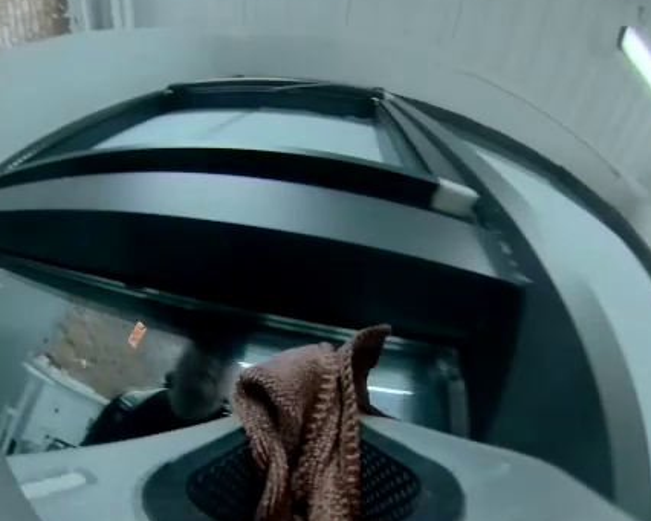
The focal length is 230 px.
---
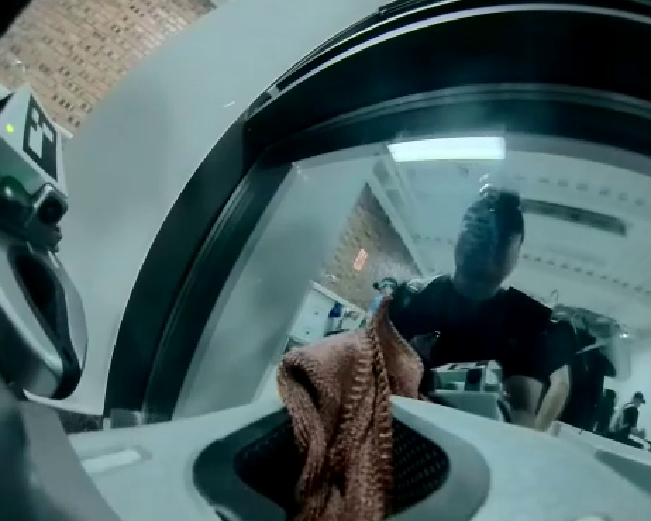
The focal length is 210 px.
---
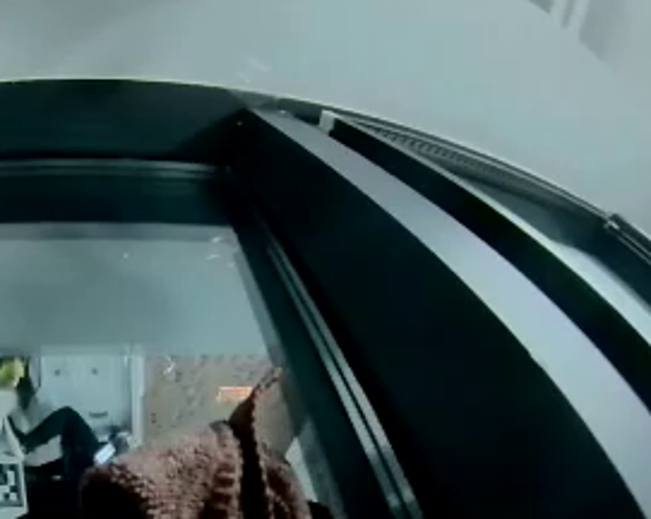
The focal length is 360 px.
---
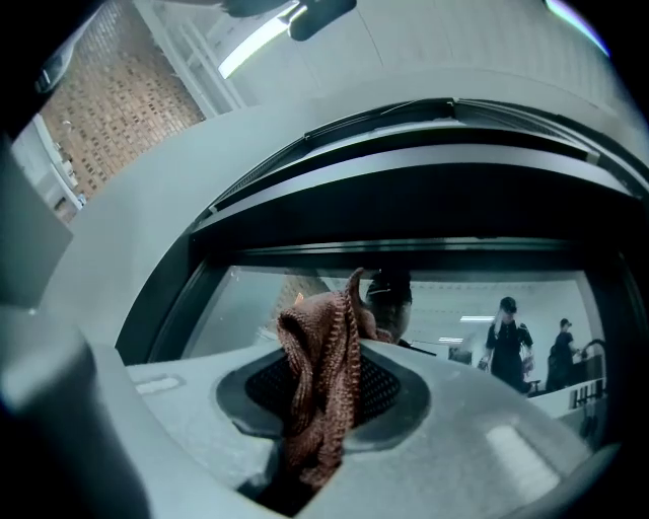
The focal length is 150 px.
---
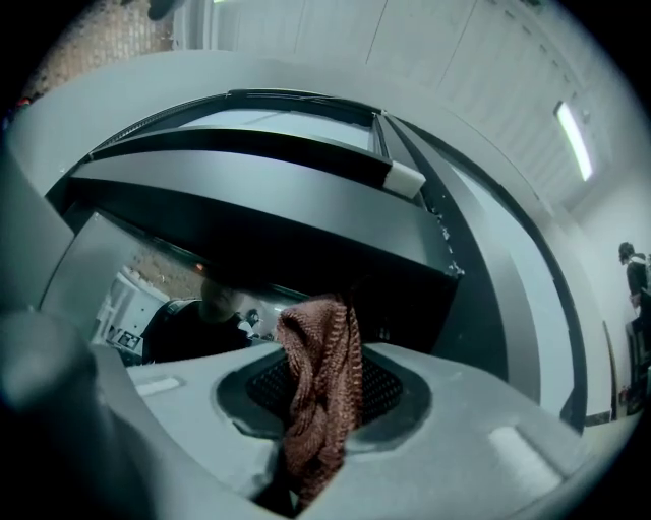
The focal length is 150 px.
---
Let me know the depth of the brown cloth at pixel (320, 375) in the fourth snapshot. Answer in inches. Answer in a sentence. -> The distance from the camera to the brown cloth at pixel (320, 375) in the fourth snapshot is 2.9 in.
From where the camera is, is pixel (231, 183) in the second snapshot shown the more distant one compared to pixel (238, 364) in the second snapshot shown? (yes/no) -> no
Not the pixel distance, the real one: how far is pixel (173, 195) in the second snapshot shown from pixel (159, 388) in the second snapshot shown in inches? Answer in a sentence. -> distance from pixel (173, 195) in the second snapshot shown to pixel (159, 388) in the second snapshot shown is roughly 18.2 in
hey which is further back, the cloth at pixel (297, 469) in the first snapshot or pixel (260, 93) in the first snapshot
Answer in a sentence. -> Out of the cloth at pixel (297, 469) in the first snapshot and pixel (260, 93) in the first snapshot, the one further from the camera is pixel (260, 93) in the first snapshot.
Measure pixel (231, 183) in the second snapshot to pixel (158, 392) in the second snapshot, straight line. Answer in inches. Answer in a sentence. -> The straight-line distance between pixel (231, 183) in the second snapshot and pixel (158, 392) in the second snapshot is 21.4 in.
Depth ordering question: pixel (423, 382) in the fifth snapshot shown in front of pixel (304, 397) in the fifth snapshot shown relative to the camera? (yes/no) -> yes
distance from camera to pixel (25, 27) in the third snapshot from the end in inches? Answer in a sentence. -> Pixel (25, 27) in the third snapshot from the end appears at a camera distance of 12.4 in.
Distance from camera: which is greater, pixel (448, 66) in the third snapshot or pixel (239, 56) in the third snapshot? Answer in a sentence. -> Looking at pixel (448, 66) in the third snapshot and pixel (239, 56) in the third snapshot, the one further back is pixel (448, 66) in the third snapshot.
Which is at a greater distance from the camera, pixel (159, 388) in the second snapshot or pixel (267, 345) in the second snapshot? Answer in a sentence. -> Comparing pixel (159, 388) in the second snapshot with pixel (267, 345) in the second snapshot, the object at greater depth is pixel (267, 345) in the second snapshot.
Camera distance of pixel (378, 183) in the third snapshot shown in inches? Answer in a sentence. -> Seen from the camera, pixel (378, 183) in the third snapshot shown lies at a depth of 9.7 in.
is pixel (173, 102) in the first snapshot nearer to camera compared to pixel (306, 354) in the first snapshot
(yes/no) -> no
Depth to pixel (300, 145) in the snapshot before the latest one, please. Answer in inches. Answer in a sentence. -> The distance from the camera to pixel (300, 145) in the snapshot before the latest one is 27.6 in.
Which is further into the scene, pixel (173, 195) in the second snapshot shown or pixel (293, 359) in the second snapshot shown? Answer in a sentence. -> Comparing pixel (293, 359) in the second snapshot shown and pixel (173, 195) in the second snapshot shown, the more distant object is pixel (173, 195) in the second snapshot shown.
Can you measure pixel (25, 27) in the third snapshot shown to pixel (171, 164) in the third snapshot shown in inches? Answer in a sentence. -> Measured point to point, pixel (25, 27) in the third snapshot shown and pixel (171, 164) in the third snapshot shown are 9.8 in apart.
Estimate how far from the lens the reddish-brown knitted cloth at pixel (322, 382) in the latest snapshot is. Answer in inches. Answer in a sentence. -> In camera coordinates, the reddish-brown knitted cloth at pixel (322, 382) in the latest snapshot has a depth of 2.8 in.
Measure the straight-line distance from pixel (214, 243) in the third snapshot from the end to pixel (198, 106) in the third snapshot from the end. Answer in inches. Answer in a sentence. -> Pixel (214, 243) in the third snapshot from the end and pixel (198, 106) in the third snapshot from the end are 7.4 in apart.
